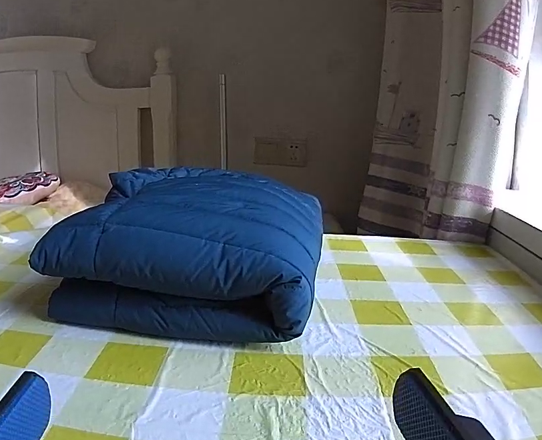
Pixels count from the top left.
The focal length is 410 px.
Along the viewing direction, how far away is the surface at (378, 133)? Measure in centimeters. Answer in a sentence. The estimated depth of the surface at (378, 133) from the camera is 108.5 centimeters.
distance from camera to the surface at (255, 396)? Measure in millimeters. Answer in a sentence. Relative to the camera, the surface at (255, 396) sits at a depth of 275 millimeters.
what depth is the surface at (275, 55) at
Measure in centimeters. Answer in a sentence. The surface at (275, 55) has a depth from the camera of 128.7 centimeters.
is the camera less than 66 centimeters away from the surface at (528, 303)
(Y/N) Y
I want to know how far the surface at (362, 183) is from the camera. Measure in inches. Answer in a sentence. Relative to the camera, the surface at (362, 183) sits at a depth of 54.7 inches.
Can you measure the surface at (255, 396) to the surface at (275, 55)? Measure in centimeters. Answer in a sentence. As the crow flies, the surface at (255, 396) to the surface at (275, 55) is 121.4 centimeters.
